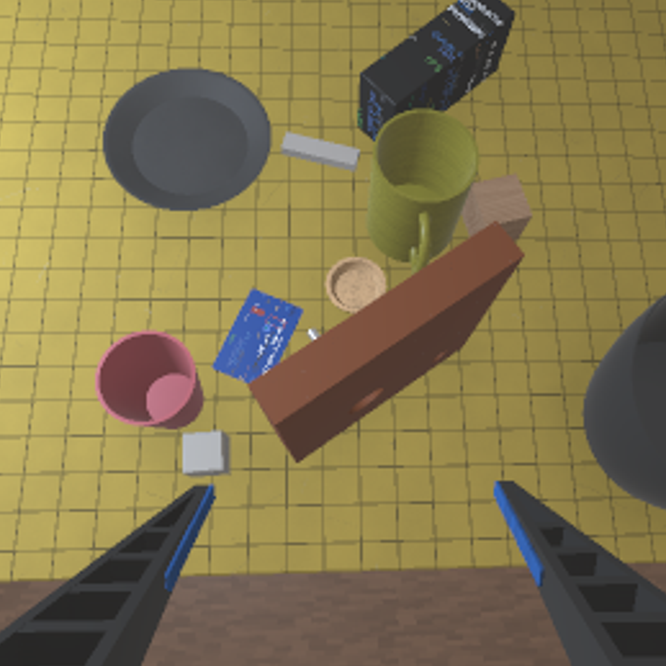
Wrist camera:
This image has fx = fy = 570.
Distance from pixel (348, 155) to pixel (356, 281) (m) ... 0.134 m
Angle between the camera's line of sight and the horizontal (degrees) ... 70 degrees
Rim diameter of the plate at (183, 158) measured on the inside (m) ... 0.158 m
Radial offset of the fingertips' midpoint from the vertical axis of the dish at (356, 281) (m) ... 0.215 m
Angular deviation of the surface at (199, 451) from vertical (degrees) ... 90 degrees
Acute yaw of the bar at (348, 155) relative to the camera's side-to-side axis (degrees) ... 14 degrees
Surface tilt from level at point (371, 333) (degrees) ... 0 degrees
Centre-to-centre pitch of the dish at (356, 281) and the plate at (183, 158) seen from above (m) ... 0.226 m
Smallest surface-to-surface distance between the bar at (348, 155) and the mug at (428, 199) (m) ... 0.035 m
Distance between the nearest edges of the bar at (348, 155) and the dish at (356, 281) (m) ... 0.101 m
